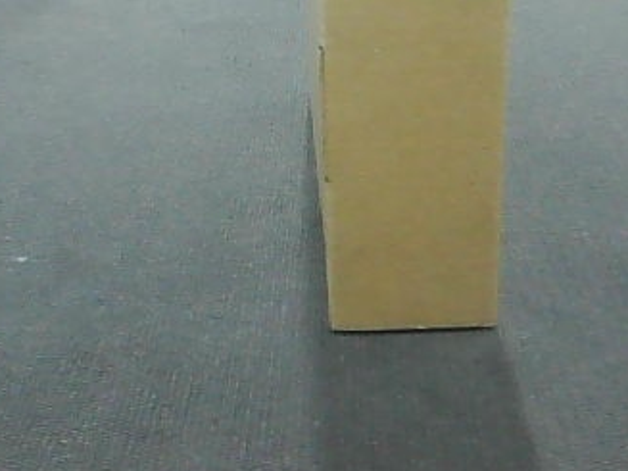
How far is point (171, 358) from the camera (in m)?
0.309
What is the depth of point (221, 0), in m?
0.717
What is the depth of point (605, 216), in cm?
39.0
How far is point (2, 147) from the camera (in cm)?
47.4
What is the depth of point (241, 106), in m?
0.522
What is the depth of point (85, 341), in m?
0.318
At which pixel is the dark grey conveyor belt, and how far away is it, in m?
(12, 210), 0.407 m
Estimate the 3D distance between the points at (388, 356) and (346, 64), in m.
0.098
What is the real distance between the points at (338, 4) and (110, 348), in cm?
13.8
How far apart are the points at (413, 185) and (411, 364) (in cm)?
5.9
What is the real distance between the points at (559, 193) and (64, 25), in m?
0.394
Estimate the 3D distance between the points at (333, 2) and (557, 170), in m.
0.199
